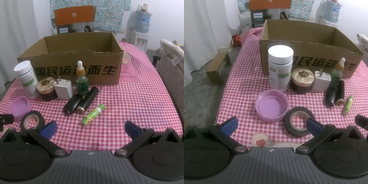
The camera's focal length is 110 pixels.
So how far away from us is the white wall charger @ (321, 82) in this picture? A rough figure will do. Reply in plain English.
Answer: The depth is 9in.
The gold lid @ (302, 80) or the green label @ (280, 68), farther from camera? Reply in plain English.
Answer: The gold lid is the more distant one.
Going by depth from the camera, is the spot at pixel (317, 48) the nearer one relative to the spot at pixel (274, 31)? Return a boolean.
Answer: True
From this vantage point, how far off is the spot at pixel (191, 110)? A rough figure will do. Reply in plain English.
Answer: Depth: 28in.
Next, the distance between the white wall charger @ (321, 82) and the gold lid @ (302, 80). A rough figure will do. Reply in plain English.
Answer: ~2in
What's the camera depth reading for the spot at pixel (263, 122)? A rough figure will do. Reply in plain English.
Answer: 8in, roughly.
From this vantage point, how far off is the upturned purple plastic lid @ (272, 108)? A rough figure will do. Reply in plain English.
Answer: Estimated at 9in.
